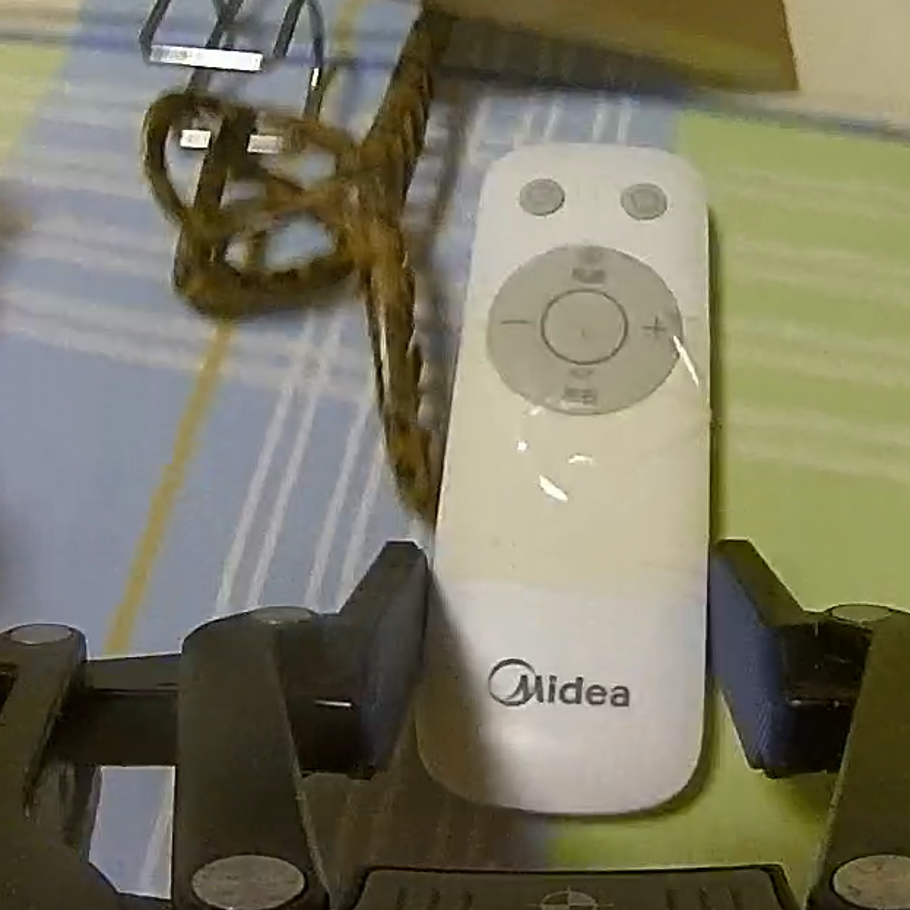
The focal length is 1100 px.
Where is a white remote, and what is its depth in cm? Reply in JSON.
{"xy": [566, 650], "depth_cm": 13.6}
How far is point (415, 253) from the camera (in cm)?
20.5
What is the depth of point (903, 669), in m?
0.09
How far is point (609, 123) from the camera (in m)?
0.22
